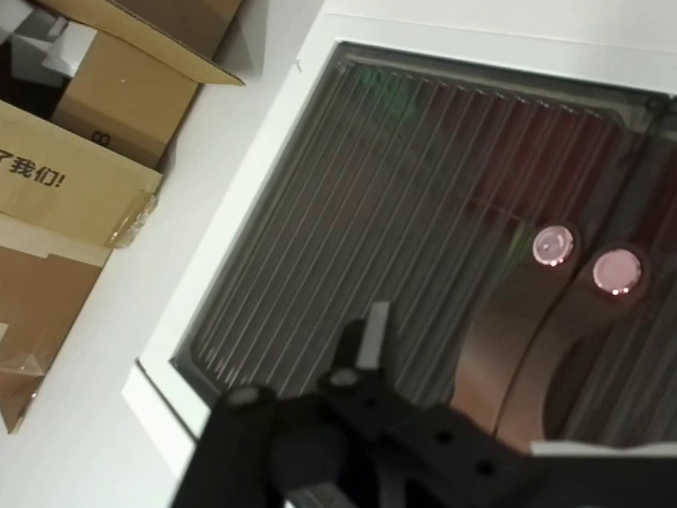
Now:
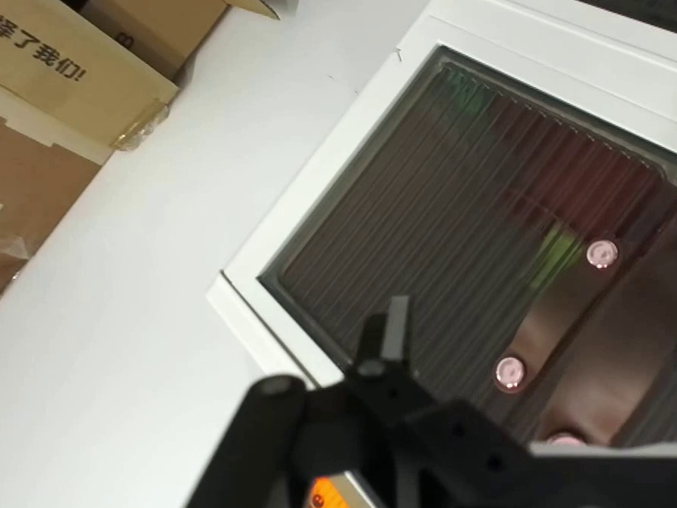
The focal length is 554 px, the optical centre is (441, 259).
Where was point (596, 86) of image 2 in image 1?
[516, 34]
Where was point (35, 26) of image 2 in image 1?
[6, 142]
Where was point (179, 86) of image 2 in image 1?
[162, 173]
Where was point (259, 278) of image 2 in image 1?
[171, 360]
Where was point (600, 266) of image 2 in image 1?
[554, 262]
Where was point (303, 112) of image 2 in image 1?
hidden
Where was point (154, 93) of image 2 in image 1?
[139, 185]
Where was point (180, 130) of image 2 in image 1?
[168, 216]
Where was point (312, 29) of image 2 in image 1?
[278, 87]
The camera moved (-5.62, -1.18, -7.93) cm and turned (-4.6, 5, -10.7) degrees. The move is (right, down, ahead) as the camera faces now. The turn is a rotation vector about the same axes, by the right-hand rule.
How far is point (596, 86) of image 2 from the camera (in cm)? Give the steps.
Match in image 1: (516, 34)
Lens distortion: small
With the camera's turn undone = (516, 34) rotated by (4.6, -5, 10.7) degrees = (515, -2)
Disparity in y = -2 - 86 = -88 px
Pixels from centre = -2 - 259 = -261 px
Depth = (focal length * move down - pixels from centre * move ahead) / disparity = (554 * (-1.18) - (-261) * (-7.93)) / (-88) = (-653.72 - 2069.73) / (-88) = -2723.45 / (-88) = 30.9 cm
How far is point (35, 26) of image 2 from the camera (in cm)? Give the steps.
Match in image 1: (6, 142)
Lens distortion: small
With the camera's turn undone = (6, 142) rotated by (4.6, -5, 10.7) degrees = (-54, -9)
Disparity in x = -54 - 35 = -89 px
Pixels from centre = -54 - 441 = -495 px
Depth = (focal length * move right - pixels from centre * move ahead) / disparity = (554 * (-5.62) - (-495) * (-7.93)) / (-89) = (-3113.48 - 3925.35) / (-89) = -7038.83 / (-89) = 79.1 cm
